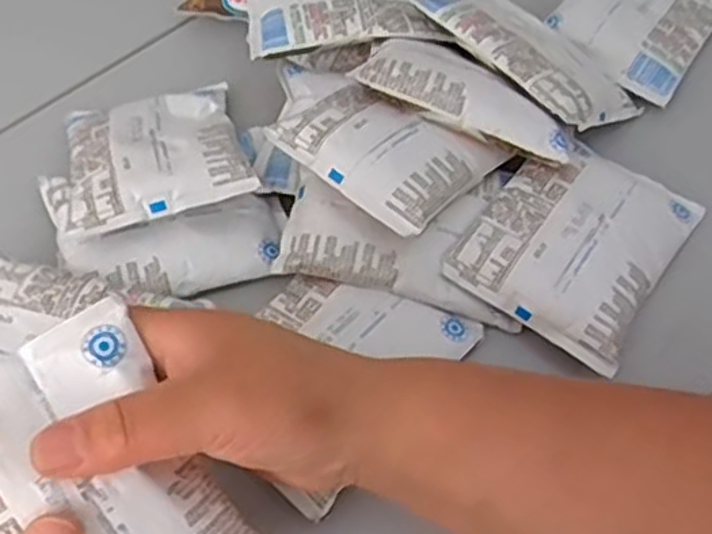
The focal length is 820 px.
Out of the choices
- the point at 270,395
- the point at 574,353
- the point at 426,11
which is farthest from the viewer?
the point at 426,11

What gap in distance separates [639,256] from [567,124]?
80 mm

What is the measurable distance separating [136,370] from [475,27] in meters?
0.279

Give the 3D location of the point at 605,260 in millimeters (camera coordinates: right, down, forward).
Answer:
(127, -3, 415)

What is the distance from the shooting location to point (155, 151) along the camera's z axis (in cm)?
44.0

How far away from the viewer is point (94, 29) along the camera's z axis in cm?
99.7

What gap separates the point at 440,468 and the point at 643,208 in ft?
0.697

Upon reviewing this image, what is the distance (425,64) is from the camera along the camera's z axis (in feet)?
1.453

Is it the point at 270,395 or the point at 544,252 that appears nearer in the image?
the point at 270,395

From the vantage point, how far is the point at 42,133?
0.499m

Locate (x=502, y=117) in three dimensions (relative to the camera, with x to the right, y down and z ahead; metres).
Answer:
(0.078, -0.080, 0.435)

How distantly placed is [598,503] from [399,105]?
0.750ft

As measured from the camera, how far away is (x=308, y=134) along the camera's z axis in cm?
41.4

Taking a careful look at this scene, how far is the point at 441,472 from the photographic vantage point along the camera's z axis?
30.8cm

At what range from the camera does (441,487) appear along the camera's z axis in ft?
1.024

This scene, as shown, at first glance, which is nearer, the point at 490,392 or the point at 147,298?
the point at 490,392

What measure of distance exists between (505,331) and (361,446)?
0.143 m

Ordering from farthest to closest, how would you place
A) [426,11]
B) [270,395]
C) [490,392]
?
[426,11]
[490,392]
[270,395]

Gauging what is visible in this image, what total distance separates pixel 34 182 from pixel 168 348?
0.218 metres

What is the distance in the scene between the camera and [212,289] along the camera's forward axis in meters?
0.432

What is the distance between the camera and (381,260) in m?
0.412

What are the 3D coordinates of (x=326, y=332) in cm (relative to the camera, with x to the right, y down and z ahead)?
(-1.4, 3.2, 39.5)

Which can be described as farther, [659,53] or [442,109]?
[659,53]
